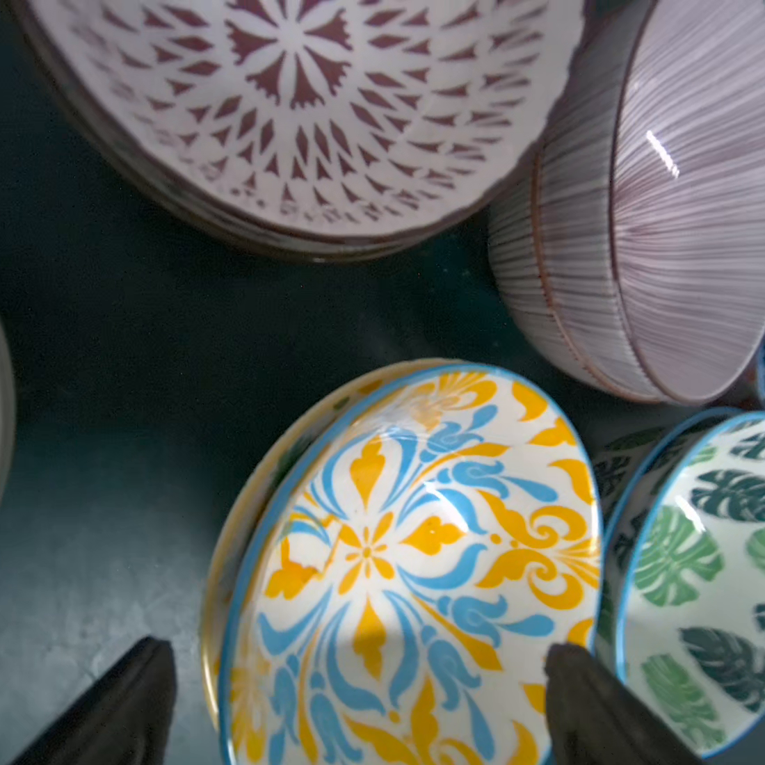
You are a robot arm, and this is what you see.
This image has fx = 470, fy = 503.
Looking down from my wrist, is the yellow-blue floral bowl at (x=408, y=577) off to my left? Return a boolean.
Answer:
False
How much approach distance remains between the fingertips and the yellow-blue floral bowl at (x=408, y=577), in m?
Answer:
0.061
